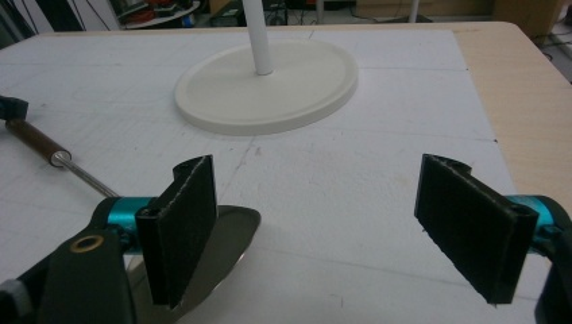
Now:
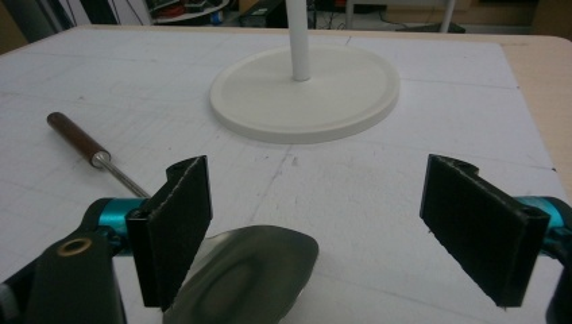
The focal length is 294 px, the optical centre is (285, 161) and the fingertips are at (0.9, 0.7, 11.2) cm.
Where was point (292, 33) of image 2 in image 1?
[250, 30]
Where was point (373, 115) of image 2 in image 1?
[331, 102]
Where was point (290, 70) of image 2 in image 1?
[253, 66]
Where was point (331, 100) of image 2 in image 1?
[292, 91]
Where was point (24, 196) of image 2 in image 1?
out of view
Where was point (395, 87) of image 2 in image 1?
[354, 75]
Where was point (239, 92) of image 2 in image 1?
[203, 89]
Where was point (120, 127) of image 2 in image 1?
[85, 131]
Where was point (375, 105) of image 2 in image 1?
[334, 94]
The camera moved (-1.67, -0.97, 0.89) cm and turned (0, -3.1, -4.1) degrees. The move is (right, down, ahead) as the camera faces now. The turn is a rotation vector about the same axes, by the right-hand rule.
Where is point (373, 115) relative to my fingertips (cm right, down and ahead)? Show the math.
Same point in image 1: (331, 102)
Lens distortion: small
Without the rotation = (331, 102) rotated by (0, 3.1, 4.1) degrees = (352, 105)
Disparity in x = 352 - 373 = -21 px
Pixels from centre = 352 - 285 = 67 px
Depth = (focal length * move right - pixels from centre * move ahead) / disparity = (294 * (-1.67) - 67 * 0.89) / (-21) = (-490.98 - 59.63) / (-21) = -550.61 / (-21) = 26.2 cm
Right of the camera = (x - centre x) * depth / focal length = (373 - 285) * 26.2 / 294 = 7.8 cm
Down from the camera = (y - centre y) * depth / focal length = (115 - 161) * 26.2 / 294 = -4.1 cm
Offset = (right, down, depth) - fingertips = (7.8, -4.1, 26.2) - (0.9, 0.7, 11.2) = (6.9, -4.8, 15.0) cm
Would the fingertips close on that exact spot? no
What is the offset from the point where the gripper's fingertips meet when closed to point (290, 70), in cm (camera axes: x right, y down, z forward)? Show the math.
Same point in image 1: (253, 66)
Lens distortion: small
Without the rotation = (253, 66) rotated by (0, 3.1, 4.1) degrees = (276, 65)
Disparity in x = 276 - 290 = -14 px
Pixels from centre = 276 - 285 = -9 px
Depth = (focal length * move right - pixels from centre * move ahead) / disparity = (294 * (-1.67) - (-9) * 0.89) / (-14) = (-490.98 - (-8.01)) / (-14) = -482.97 / (-14) = 34.5 cm
Right of the camera = (x - centre x) * depth / focal length = (290 - 285) * 34.5 / 294 = 0.6 cm
Down from the camera = (y - centre y) * depth / focal length = (70 - 161) * 34.5 / 294 = -10.7 cm
Offset = (right, down, depth) - fingertips = (0.6, -10.7, 34.5) - (0.9, 0.7, 11.2) = (-0.3, -11.4, 23.3) cm
Would the fingertips close on that exact spot? no
